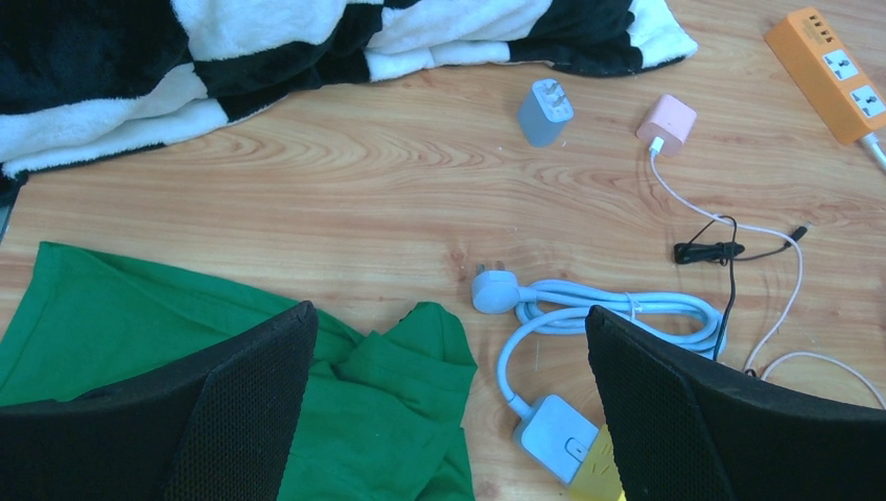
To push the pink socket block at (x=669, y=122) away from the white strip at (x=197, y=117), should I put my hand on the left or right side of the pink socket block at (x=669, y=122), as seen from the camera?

left

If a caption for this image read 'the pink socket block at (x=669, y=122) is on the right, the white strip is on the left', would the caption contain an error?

no

